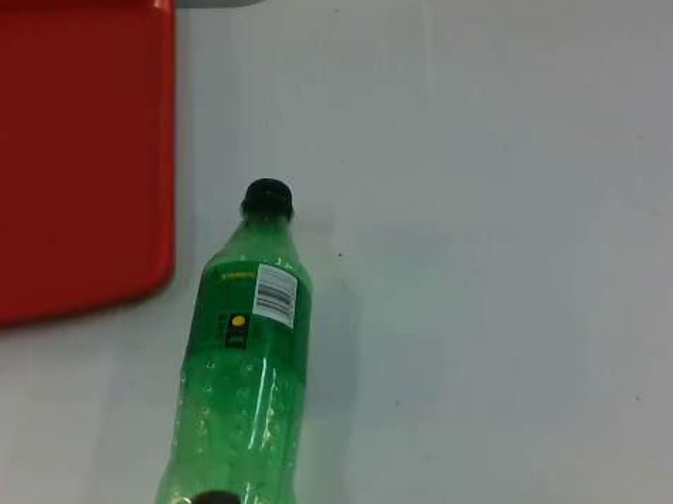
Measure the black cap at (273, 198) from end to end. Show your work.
Actual size ≈ 2.7 cm
Opposite edges: (245, 195), (290, 200)
Size in pixels = √((290 − 245)² + (200 − 195)²) = 45 px
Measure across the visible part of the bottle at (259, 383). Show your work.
Actual size ≈ 6.1 cm
Opposite edges: (181, 369), (304, 392)
Size in pixels = √((304 − 181)² + (392 − 369)²) = 125 px
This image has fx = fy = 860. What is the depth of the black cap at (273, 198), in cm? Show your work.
Distance = focal length × actual size ÷ size in pixels = 860 × 2.7 ÷ 45 = 51.6 cm
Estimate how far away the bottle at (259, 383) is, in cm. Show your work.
Distance = focal length × actual size ÷ size in pixels = 860 × 6.1 ÷ 125 = 42.0 cm
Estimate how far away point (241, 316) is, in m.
0.428
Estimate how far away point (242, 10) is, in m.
0.709
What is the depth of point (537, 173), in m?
0.571
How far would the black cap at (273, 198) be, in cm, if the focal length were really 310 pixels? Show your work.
Distance = focal length × actual size ÷ size in pixels = 310 × 2.7 ÷ 45 = 18.6 cm
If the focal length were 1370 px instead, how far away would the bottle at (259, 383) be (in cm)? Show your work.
Distance = focal length × actual size ÷ size in pixels = 1370 × 6.1 ÷ 125 = 66.9 cm
